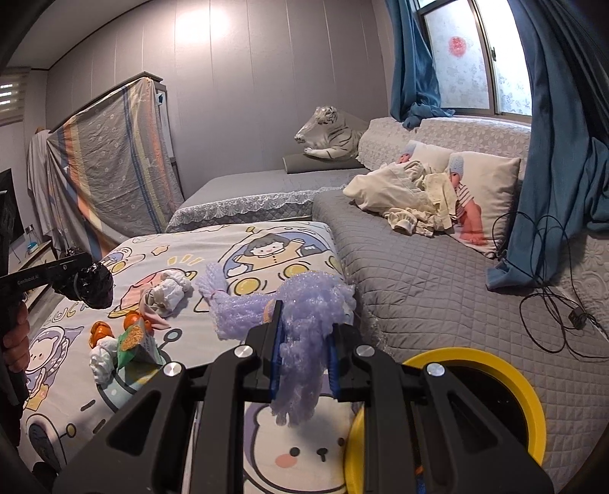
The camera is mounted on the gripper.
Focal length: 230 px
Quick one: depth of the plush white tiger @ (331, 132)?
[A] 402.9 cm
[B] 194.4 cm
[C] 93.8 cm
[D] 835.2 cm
[B] 194.4 cm

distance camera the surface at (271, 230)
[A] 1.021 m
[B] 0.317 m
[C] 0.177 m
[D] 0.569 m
[D] 0.569 m

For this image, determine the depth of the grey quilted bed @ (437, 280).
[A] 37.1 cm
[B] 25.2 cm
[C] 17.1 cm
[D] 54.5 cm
[D] 54.5 cm

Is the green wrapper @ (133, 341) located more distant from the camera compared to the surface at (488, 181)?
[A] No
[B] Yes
[A] No

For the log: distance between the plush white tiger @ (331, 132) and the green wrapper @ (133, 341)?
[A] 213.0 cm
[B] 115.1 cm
[A] 213.0 cm

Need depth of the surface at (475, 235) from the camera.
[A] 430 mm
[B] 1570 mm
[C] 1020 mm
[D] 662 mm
[D] 662 mm

